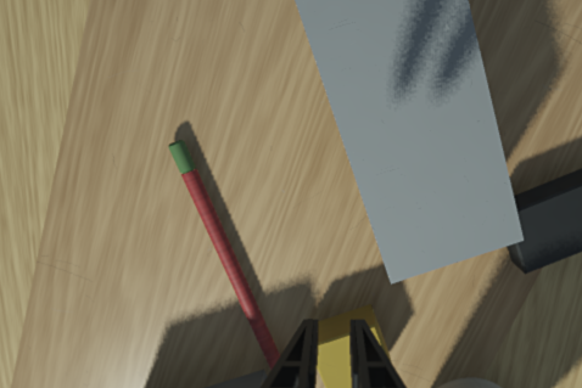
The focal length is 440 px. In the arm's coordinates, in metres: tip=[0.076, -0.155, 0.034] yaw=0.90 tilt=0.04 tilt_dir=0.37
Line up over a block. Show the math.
Block: pixel (339, 348)
Spot straight below the gripper: (327, 222)
Error right in the image ≈ 0.005 m
Error up in the image ≈ -0.056 m
Image right, in the arm's axes = (cos(yaw), sin(yaw)) = (cos(0.90), sin(0.90)) = (0.622, 0.783)
Image up, in the arm's axes = (-sin(yaw), cos(yaw)) = (-0.783, 0.622)
Move = error right × image right + error up × image up = 0.005 × (0.622, 0.783) + (-0.056) × (-0.783, 0.622) = (0.047, -0.031) m
Goal = tip + move = (0.076, -0.155) + (0.047, -0.031) = (0.123, -0.186) m
Length of the move = √(0.047² + (-0.031)²) = 0.056 m
Already lined up (within 0.02 m)? 0.056 ≥ 0.02, so no
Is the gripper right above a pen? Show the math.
Pen: pixel (224, 249)
Spot straight below the gripper: (327, 222)
Error right in the image ≈ -0.049 m
Error up in the image ≈ -0.011 m
Image right, in the arm's axes = (cos(yaw), sin(yaw)) = (cos(0.90), sin(0.90)) = (0.622, 0.783)
Image up, in the arm's axes = (-sin(yaw), cos(yaw)) = (-0.783, 0.622)
Move = error right × image right + error up × image up = -0.049 × (0.622, 0.783) + (-0.011) × (-0.783, 0.622) = (-0.022, -0.045) m
Goal = tip + move = (0.076, -0.155) + (-0.022, -0.045) = (0.054, -0.200) m
Length of the move = √((-0.022)² + (-0.045)²) = 0.050 m
Lined up (within 0.02 m)? 0.050 ≥ 0.02, so no
